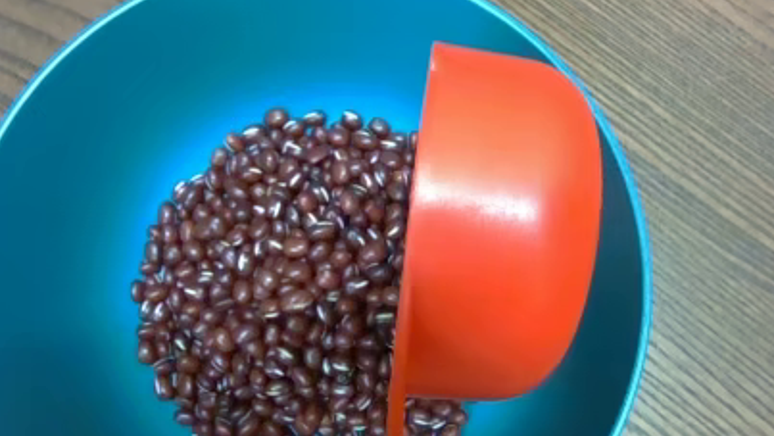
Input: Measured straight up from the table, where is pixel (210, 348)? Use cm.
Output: Its height is 5.2 cm.
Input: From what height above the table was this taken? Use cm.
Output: It's 24.8 cm up.
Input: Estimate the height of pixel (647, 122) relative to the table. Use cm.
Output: Its height is 0.0 cm.
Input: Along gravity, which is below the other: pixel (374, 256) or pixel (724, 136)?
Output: Pixel (724, 136) is lower.
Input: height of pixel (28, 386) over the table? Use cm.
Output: Its height is 8.5 cm.
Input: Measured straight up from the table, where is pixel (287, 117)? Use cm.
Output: Its height is 5.0 cm.
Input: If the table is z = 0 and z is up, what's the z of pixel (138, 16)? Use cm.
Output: Its height is 10.0 cm.
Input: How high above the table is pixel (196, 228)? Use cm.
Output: It's 5.2 cm up.
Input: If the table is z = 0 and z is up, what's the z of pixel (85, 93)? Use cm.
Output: It's 9.1 cm up.
